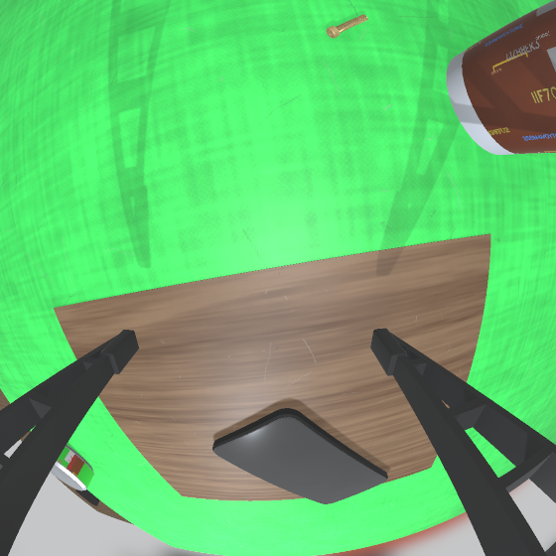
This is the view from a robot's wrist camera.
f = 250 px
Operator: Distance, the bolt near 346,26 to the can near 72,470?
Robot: 452 mm
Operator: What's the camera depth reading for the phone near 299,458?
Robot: 153 mm
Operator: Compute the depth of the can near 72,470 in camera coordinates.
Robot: 167 mm
